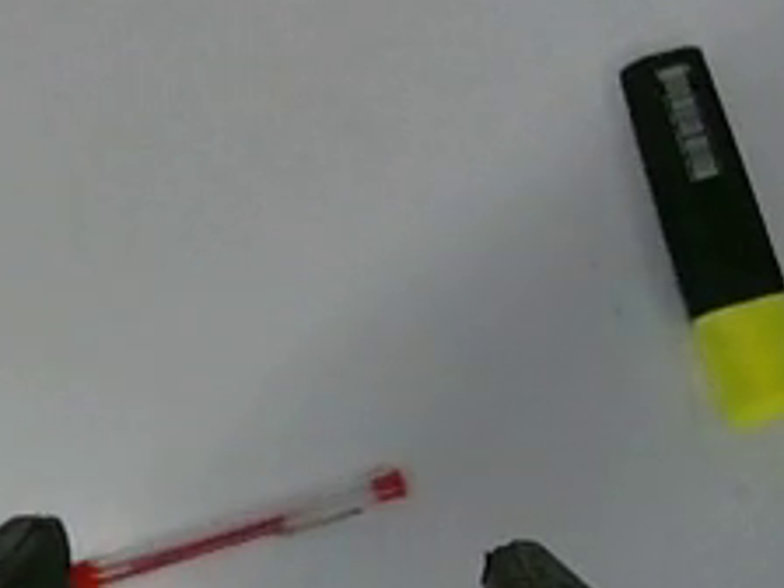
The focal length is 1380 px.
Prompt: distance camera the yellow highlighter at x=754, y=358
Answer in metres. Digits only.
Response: 0.363

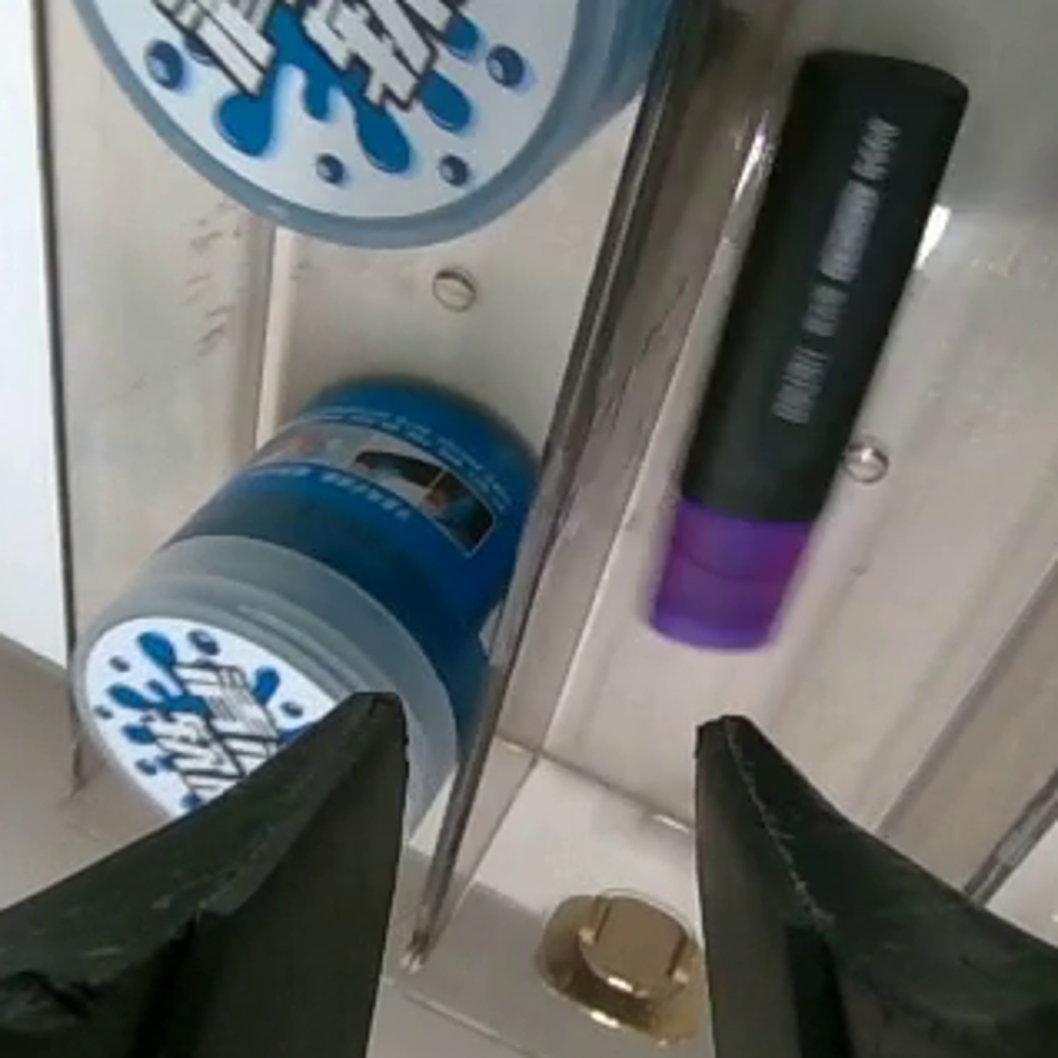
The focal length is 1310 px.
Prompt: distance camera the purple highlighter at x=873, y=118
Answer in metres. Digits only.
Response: 0.181

